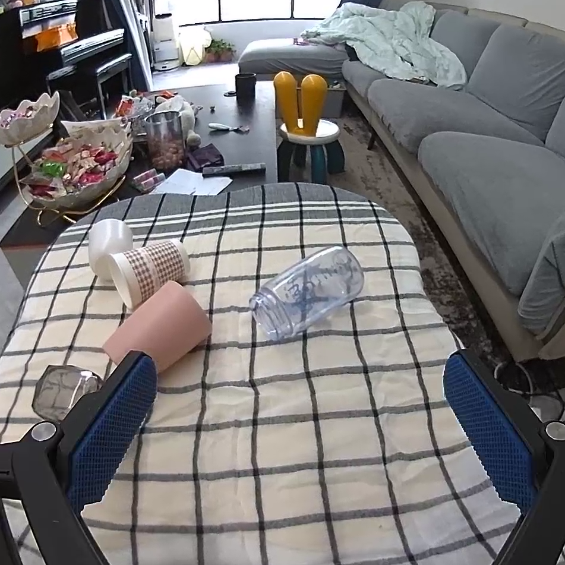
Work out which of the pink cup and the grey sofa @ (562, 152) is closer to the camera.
the pink cup
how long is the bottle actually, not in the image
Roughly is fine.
0.13 m
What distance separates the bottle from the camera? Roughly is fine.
0.39 m
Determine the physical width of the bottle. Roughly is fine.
0.07 m
